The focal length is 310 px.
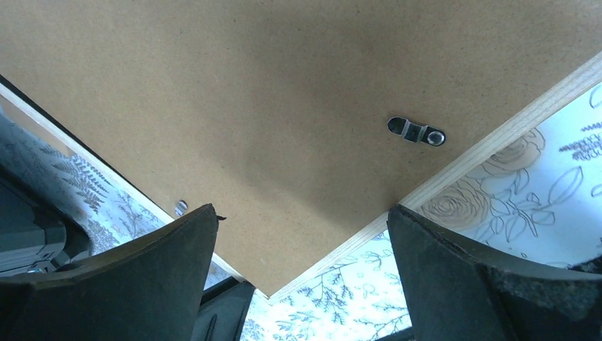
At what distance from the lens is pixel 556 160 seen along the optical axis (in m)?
0.13

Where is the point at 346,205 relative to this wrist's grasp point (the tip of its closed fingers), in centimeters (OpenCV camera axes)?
(2.4, -0.1, 1.7)

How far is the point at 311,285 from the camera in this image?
25.3cm

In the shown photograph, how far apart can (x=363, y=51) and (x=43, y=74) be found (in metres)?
0.24

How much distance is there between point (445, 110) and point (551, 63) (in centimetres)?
3.5

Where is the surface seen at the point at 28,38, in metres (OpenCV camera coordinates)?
(-0.191, -0.094, 0.211)

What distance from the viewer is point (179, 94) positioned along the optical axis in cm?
17.7

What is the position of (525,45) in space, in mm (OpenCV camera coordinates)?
(74, -43, 102)

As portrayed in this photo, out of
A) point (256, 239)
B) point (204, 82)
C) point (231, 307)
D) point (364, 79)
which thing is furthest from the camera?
point (231, 307)

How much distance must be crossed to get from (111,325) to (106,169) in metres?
0.23

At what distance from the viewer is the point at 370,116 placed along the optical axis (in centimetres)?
13.6

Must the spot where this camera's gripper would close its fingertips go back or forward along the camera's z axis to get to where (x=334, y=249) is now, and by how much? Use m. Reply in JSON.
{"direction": "forward", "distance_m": 0.039}

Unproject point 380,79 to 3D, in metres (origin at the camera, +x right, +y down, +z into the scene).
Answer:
(0.032, -0.039, 0.126)

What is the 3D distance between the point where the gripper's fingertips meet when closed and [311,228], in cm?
4.0

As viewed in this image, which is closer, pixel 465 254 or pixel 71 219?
pixel 465 254

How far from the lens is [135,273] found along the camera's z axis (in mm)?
79

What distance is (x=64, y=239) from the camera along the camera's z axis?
0.34 meters

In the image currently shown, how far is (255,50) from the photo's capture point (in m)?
0.14

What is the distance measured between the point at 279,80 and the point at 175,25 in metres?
0.06

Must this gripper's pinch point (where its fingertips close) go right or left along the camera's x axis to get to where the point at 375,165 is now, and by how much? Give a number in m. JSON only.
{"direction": "right", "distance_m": 0.035}

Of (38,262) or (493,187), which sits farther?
(38,262)

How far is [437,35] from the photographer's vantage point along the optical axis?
0.361 feet

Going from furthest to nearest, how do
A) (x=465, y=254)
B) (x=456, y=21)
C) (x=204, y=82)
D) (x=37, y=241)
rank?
(x=37, y=241), (x=204, y=82), (x=456, y=21), (x=465, y=254)

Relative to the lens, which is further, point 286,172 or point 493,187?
point 286,172

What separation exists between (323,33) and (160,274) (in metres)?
0.11

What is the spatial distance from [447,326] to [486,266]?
1.08 inches

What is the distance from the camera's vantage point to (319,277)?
0.794 ft
